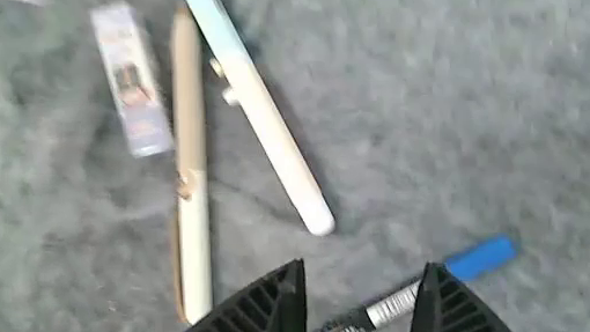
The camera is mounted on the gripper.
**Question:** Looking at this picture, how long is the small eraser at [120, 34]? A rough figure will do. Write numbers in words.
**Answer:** six centimetres

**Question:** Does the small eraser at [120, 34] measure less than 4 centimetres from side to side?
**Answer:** yes

